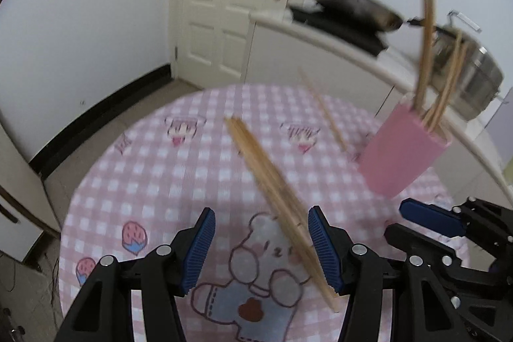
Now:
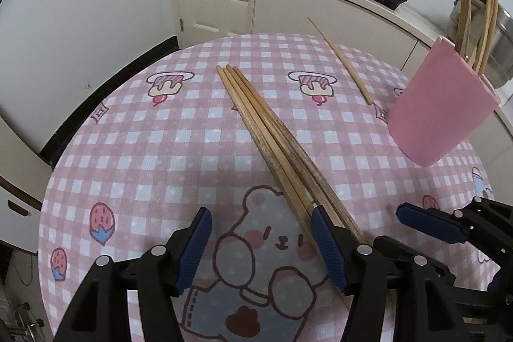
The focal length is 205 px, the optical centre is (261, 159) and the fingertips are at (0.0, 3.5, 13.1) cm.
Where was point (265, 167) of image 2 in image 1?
[264, 199]
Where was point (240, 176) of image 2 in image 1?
[246, 206]
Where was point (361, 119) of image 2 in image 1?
[336, 163]
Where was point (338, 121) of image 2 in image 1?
[318, 165]
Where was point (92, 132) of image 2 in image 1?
[118, 160]
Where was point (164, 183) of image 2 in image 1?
[189, 209]
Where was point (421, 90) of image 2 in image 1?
[385, 139]
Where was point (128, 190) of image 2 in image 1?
[158, 212]
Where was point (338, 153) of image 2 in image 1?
[317, 189]
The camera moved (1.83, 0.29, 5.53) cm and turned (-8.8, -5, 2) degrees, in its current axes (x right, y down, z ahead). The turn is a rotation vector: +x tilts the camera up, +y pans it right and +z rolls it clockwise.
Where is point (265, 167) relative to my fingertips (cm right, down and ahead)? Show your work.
Match in image 1: (264, 199)
Lens distortion: small
Without the rotation = (264, 199) rotated by (8.8, 5, -2) degrees = (283, 167)
Disparity in x = 283 - 265 = 18 px
Pixels from centre = 283 - 261 = 22 px
Depth = (focal length × move right - pixels from centre × move ahead) / disparity = (205 × 1.83 - 22 × 5.53) / 18 = (375.15 - 121.66) / 18 = 253.49 / 18 = 14.1 cm
Right of the camera = (x - centre x) × depth / focal length = (265 - 261) × 14.1 / 205 = 0.3 cm
Down from the camera = (y - centre y) × depth / focal length = (167 - 159) × 14.1 / 205 = 0.6 cm
From the fingertips = (right, down, depth) - fingertips = (0.3, 0.6, 14.1) - (0.0, 3.5, 13.1) = (0.3, -2.9, 1.0) cm
Would the fingertips close on that exact spot? no
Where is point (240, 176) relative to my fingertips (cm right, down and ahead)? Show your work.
Match in image 1: (246, 206)
Lens distortion: small
Without the rotation = (246, 206) rotated by (8.8, 5, -2) degrees = (265, 174)
Disparity in x = 265 - 240 = 25 px
Pixels from centre = 265 - 261 = 4 px
Depth = (focal length × move right - pixels from centre × move ahead) / disparity = (205 × 1.83 - 4 × 5.53) / 25 = (375.15 - 22.12) / 25 = 353.03 / 25 = 14.1 cm
Right of the camera = (x - centre x) × depth / focal length = (240 - 261) × 14.1 / 205 = -1.4 cm
Down from the camera = (y - centre y) × depth / focal length = (176 - 159) × 14.1 / 205 = 1.2 cm
From the fingertips = (right, down, depth) - fingertips = (-1.4, 1.2, 14.1) - (0.0, 3.5, 13.1) = (-1.4, -2.3, 1.0) cm
Would the fingertips close on that exact spot? no
